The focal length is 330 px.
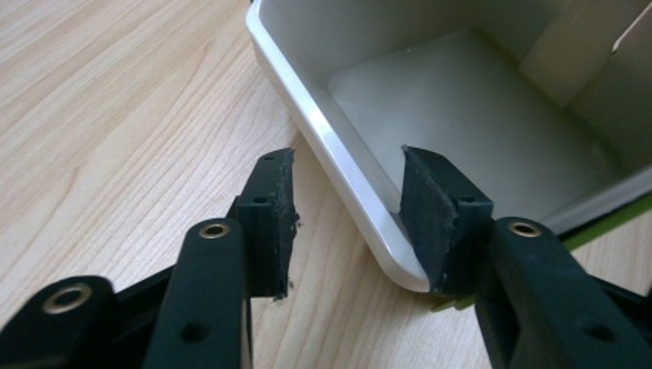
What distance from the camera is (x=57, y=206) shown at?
16.6 centimetres

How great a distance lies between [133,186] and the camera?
0.561ft

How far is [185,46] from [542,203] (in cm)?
23.3

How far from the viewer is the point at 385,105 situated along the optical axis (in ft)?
0.640

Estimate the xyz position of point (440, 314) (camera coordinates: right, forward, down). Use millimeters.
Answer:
(49, 143, 56)

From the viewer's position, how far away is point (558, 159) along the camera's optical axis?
7.09 inches

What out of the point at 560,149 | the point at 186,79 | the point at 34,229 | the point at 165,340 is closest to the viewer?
the point at 165,340

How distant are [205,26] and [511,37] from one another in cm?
20.1

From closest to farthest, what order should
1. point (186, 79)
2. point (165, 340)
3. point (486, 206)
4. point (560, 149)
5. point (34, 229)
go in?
point (165, 340) < point (486, 206) < point (34, 229) < point (560, 149) < point (186, 79)

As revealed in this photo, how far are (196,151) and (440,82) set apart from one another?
5.87 inches

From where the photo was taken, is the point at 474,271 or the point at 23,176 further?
the point at 23,176

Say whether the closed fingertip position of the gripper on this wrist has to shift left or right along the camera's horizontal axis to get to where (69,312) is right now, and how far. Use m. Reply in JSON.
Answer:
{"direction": "left", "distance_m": 0.047}

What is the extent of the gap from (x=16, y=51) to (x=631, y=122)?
0.364 meters

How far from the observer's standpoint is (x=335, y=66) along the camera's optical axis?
202mm

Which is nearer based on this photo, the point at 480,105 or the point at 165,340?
the point at 165,340

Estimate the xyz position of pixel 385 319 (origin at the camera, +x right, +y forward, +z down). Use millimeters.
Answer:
(25, 142, 57)

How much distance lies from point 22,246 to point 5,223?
1.7cm

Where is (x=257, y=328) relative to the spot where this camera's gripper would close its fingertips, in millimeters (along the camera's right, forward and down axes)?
(-33, 32, 65)

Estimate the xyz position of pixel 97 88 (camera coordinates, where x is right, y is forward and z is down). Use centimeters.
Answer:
(-14.0, 20.3, -5.9)

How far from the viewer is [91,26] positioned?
0.752ft

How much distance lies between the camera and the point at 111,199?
0.550 ft

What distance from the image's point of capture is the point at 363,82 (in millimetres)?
202

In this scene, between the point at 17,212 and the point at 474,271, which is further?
the point at 17,212

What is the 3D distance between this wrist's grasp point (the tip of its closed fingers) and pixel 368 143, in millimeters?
80

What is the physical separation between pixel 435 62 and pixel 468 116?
43mm

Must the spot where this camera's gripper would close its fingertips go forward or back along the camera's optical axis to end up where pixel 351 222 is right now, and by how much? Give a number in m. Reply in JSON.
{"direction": "forward", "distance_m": 0.055}

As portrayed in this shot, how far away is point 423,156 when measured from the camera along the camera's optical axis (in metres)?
0.098
